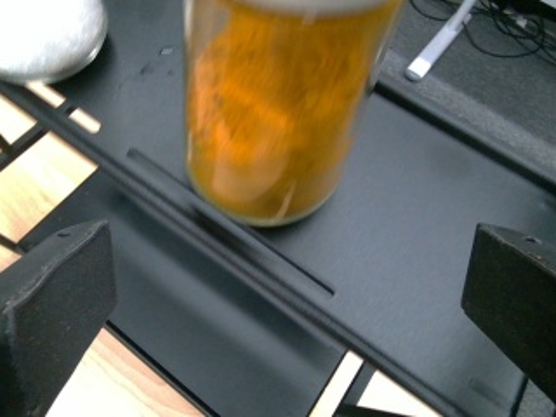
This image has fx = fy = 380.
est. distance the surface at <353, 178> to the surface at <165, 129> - 4 inches
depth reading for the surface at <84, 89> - 8 inches
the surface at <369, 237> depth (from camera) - 8 inches
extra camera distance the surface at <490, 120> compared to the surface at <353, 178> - 62 inches
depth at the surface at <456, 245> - 8 inches
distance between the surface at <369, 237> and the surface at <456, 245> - 2 inches
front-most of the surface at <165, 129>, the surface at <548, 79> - The surface at <165, 129>
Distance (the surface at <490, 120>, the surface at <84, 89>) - 77 inches
